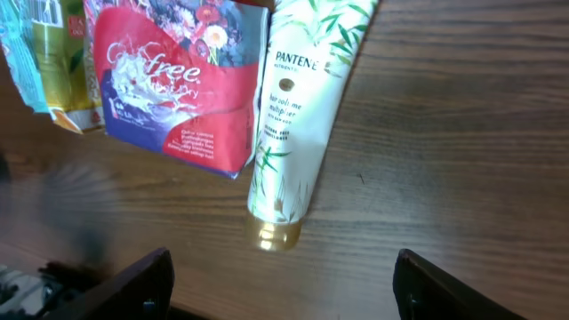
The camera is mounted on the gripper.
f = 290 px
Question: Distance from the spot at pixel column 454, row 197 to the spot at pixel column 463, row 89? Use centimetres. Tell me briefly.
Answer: Roughly 7.8 centimetres in a straight line.

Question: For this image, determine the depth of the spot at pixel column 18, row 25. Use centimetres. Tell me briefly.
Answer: I'd estimate 27.8 centimetres.

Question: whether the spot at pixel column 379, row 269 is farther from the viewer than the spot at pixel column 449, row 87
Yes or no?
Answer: Yes

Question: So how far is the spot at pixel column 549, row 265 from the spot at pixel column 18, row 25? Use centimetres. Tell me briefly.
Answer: roughly 49.5 centimetres

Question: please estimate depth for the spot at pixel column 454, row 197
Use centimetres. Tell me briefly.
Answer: It's about 20.8 centimetres away.

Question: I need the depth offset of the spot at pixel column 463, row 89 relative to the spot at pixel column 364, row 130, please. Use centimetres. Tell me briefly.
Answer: Depth difference is -3.3 centimetres.

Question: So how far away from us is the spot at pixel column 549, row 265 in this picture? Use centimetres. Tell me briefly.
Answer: 20.1 centimetres.

